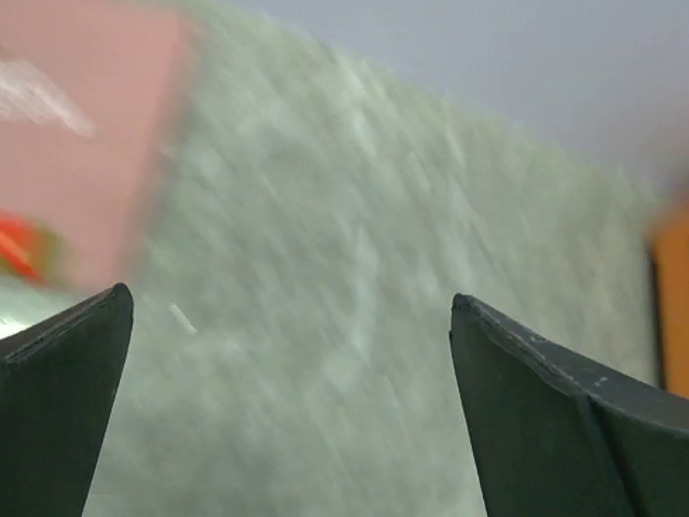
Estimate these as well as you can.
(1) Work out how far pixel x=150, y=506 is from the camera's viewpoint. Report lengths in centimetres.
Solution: 35.8cm
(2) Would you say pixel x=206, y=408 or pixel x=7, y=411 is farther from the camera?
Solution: pixel x=206, y=408
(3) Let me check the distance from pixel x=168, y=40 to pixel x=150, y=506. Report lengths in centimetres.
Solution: 34.7cm
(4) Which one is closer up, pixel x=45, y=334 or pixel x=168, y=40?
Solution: pixel x=45, y=334
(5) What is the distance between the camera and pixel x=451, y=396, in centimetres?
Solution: 47.9cm
